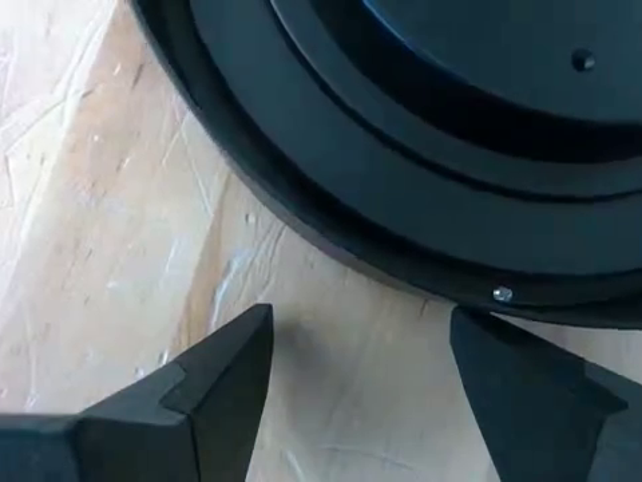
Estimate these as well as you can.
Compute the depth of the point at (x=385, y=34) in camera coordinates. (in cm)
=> About 8.3 cm.
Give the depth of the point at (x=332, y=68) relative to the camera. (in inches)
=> About 3.6 in.
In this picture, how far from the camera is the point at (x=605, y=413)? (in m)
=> About 0.057 m.
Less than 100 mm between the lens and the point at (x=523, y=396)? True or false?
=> True.
